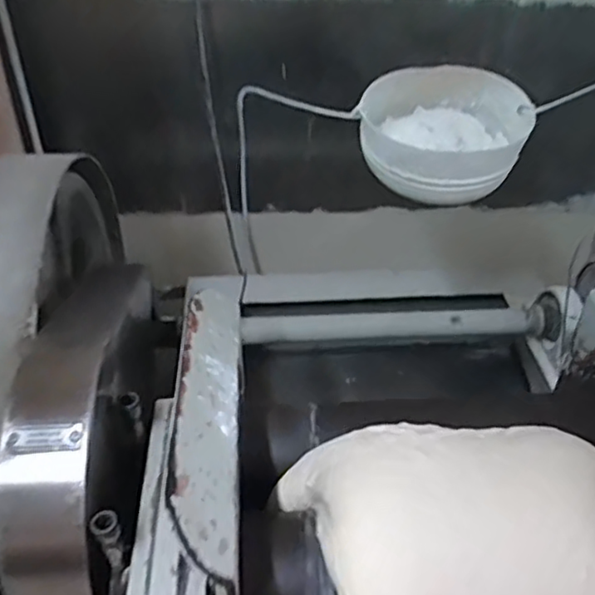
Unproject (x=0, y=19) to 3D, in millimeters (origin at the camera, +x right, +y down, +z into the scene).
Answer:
(-451, -423, 1023)

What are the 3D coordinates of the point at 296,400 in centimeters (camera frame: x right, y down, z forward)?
(-0.2, 19.8, 127.0)

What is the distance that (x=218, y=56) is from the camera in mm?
1167

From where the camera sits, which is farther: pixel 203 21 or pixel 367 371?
pixel 367 371

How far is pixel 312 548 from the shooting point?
57.9cm

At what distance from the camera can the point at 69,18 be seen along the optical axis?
1154 millimetres

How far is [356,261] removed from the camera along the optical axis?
144.0 centimetres

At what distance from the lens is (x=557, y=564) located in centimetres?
55.2

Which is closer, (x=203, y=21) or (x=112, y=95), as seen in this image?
(x=203, y=21)

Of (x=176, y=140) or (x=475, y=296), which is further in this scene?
(x=176, y=140)

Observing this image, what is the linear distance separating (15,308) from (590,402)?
2.092 feet

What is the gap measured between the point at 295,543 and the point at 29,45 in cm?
99.3

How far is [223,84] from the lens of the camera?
46.47 inches

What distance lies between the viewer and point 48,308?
94.8 centimetres

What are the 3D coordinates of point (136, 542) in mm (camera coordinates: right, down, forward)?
(-143, 218, 600)

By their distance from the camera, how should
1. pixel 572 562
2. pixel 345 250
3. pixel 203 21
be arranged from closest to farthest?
pixel 572 562
pixel 203 21
pixel 345 250

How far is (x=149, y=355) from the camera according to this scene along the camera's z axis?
96.4 centimetres

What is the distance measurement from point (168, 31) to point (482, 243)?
31.16 inches

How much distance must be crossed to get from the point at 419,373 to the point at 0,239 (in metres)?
0.836

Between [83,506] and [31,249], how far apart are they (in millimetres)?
281

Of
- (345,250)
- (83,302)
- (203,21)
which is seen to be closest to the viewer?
(83,302)

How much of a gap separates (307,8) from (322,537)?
36.50 inches

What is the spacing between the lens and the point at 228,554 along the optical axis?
0.494m
